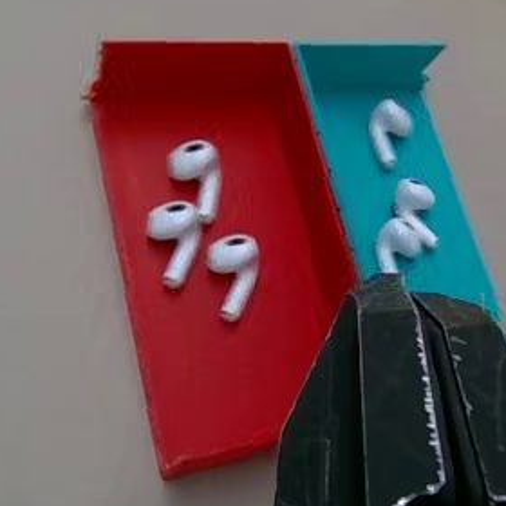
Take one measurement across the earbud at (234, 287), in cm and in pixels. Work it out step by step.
True span: about 3.1 cm
Edges: (234, 235), (234, 320)
Span in pixels = 320 - 235 = 85 px
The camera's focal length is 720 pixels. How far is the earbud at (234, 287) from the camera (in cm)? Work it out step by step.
Distance from the camera = focal length * true span / span in pixels = 720 * 3.1 / 85 = 26.3 cm
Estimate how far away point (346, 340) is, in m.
0.078
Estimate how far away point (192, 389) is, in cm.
24.1
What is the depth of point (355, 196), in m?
0.296
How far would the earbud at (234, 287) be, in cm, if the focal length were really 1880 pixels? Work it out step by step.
Distance from the camera = focal length * true span / span in pixels = 1880 * 3.1 / 85 = 68.6 cm
